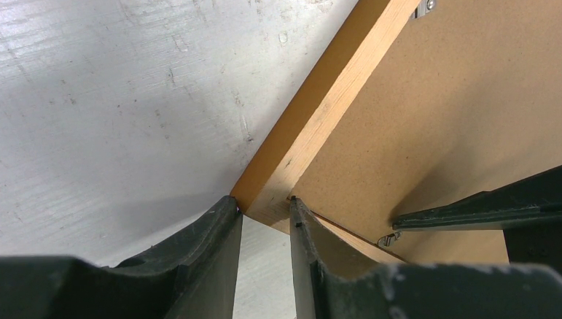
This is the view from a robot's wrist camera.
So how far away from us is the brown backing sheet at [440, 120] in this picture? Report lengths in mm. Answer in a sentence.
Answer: From the lens, the brown backing sheet at [440, 120] is about 193 millimetres away.
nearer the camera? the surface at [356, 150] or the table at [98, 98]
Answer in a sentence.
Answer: Of the surface at [356, 150] and the table at [98, 98], nearest the camera position is the table at [98, 98].
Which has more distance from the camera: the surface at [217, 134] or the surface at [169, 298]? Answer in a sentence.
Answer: Between the surface at [169, 298] and the surface at [217, 134], the object deeper in the scene is the surface at [217, 134].
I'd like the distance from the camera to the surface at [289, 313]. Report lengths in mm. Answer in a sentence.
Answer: Along the camera's viewing axis, the surface at [289, 313] is 217 millimetres out.
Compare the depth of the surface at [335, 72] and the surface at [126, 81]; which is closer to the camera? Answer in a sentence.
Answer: In the depth comparison of the surface at [335, 72] and the surface at [126, 81], the closer one is the surface at [126, 81].
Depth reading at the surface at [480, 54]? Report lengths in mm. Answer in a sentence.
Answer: The camera sees the surface at [480, 54] at a depth of 190 millimetres.
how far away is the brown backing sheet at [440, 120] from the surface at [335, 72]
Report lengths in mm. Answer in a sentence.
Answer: The brown backing sheet at [440, 120] lies at a distance from the surface at [335, 72] of about 92 millimetres.
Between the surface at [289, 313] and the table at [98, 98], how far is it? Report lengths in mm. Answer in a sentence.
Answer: Going straight from the table at [98, 98] to the surface at [289, 313] covers 181 millimetres.
